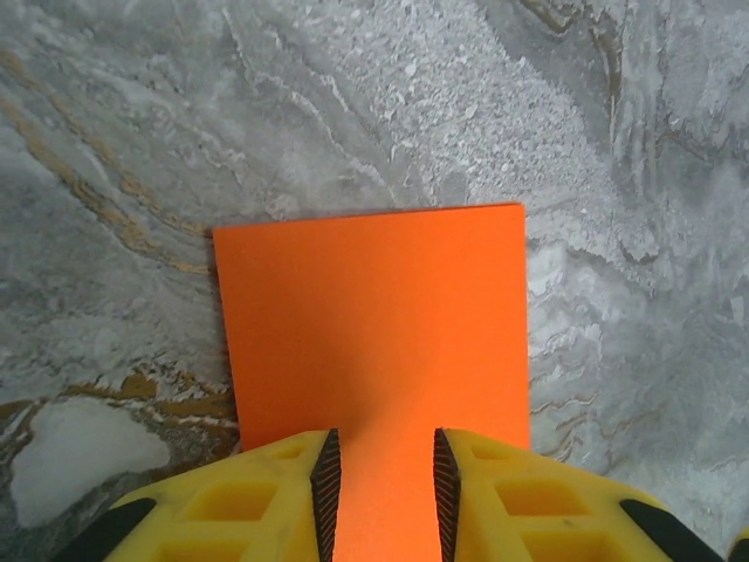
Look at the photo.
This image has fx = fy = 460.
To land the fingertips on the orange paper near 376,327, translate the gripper zero centimetres left, two centimetres up and two centimetres forward.
